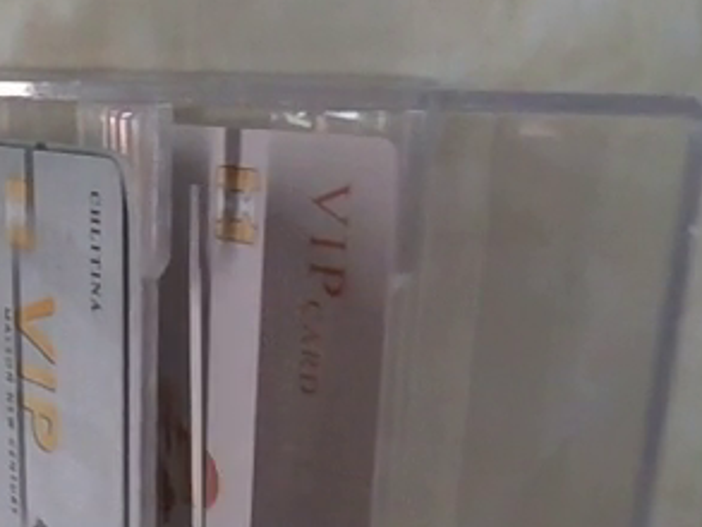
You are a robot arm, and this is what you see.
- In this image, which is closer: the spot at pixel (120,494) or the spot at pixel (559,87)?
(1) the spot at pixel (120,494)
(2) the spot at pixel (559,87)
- (1)
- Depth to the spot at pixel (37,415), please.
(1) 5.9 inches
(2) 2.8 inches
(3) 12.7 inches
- (1)
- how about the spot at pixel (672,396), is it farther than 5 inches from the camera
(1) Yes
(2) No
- (1)
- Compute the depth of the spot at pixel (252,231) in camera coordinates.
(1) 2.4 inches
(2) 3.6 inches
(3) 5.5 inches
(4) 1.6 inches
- (3)
